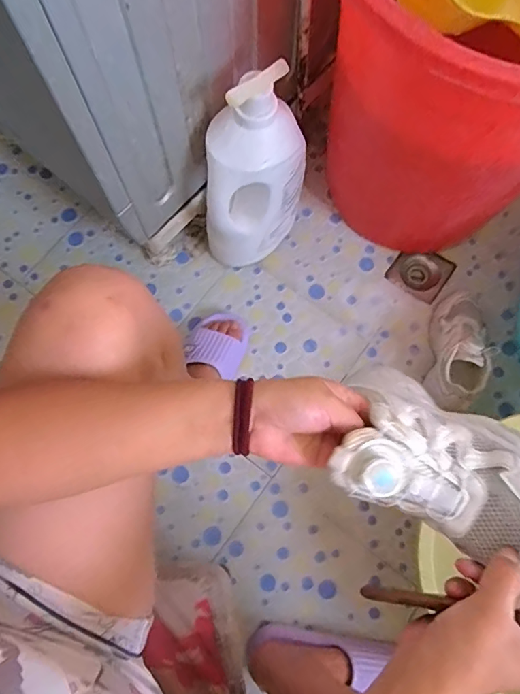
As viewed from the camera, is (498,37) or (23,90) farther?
(23,90)

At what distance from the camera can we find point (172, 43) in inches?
21.84

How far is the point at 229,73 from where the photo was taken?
2.207 feet

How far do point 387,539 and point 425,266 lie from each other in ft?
1.646

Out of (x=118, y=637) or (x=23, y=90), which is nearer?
(x=118, y=637)

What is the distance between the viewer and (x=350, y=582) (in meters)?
0.742

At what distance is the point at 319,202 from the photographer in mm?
936

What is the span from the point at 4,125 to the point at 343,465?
107.5 cm

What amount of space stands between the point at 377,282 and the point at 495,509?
1.990 feet

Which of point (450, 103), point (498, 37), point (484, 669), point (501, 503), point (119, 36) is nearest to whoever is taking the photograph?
point (484, 669)

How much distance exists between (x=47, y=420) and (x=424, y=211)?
25.35 inches

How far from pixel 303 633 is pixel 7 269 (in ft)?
2.742

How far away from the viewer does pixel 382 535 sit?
0.763 m

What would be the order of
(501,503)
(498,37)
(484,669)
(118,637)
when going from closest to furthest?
(484,669) → (501,503) → (118,637) → (498,37)

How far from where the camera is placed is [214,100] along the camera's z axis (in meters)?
0.679

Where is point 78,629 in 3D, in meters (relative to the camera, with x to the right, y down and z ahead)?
(-0.157, 0.246, 0.396)

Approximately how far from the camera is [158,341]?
1.417ft

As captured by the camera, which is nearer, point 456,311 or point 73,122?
point 73,122

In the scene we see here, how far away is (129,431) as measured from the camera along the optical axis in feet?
1.086

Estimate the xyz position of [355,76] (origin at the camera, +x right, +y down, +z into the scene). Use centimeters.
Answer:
(13.3, -37.8, 66.3)

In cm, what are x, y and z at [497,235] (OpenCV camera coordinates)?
(45.4, -21.3, 90.5)

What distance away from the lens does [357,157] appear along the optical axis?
2.527ft

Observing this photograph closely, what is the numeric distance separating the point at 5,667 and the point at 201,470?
52.2 cm
